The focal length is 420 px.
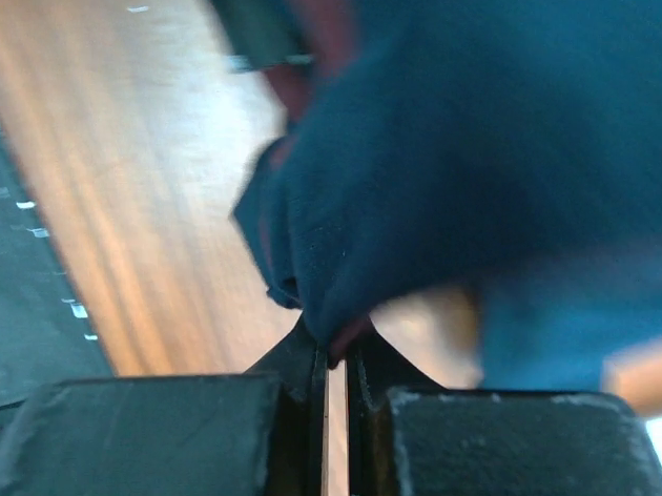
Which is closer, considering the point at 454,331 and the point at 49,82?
the point at 49,82

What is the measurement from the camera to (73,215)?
0.19 metres

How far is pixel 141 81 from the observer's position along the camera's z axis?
0.17 metres

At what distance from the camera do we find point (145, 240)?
0.639 feet

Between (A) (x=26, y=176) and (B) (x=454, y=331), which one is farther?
(B) (x=454, y=331)

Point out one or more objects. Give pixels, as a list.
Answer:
- navy fabric (438, 155)

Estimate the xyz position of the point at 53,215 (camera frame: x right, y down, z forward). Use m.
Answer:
(-0.125, -0.014, 0.188)

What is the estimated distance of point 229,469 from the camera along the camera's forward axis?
0.03 metres

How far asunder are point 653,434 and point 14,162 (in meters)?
0.38

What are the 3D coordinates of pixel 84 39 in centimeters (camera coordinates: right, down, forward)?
(-9.5, -8.0, 16.1)

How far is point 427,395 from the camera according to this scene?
3.3cm

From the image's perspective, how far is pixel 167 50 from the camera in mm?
164

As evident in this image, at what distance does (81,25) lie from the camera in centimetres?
15.9

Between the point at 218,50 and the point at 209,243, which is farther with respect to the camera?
the point at 209,243

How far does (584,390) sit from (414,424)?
0.01 meters

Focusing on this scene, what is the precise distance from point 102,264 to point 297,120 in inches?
4.56

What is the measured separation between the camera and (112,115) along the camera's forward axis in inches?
6.78

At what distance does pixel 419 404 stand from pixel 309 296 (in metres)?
0.07
